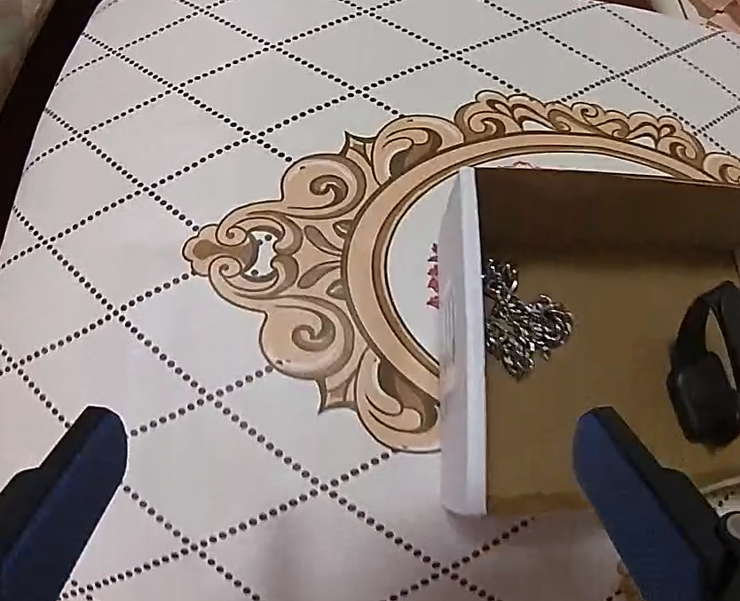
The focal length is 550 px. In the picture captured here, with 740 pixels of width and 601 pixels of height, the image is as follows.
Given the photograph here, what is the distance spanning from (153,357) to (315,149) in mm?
133

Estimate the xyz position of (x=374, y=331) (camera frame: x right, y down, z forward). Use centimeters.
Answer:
(0.2, 1.4, 24.4)

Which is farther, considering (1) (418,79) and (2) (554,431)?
(1) (418,79)

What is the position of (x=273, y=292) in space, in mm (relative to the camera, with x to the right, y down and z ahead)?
(-44, -3, 249)

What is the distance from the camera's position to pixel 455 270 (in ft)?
0.643

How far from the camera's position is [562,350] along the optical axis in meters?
0.241

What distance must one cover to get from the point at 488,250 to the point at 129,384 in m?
0.178

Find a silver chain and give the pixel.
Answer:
(525, 320)

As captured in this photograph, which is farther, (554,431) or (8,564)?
(554,431)

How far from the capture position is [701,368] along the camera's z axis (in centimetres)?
22.2

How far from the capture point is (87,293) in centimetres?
24.6

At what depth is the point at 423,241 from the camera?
0.848ft

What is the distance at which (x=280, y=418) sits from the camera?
0.758 ft

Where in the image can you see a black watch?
(720,368)

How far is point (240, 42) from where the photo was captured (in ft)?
0.978

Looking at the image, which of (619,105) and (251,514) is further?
(619,105)

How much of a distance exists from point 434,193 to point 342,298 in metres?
0.071

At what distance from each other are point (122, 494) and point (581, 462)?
19.6cm

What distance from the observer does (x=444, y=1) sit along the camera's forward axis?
31.2 centimetres
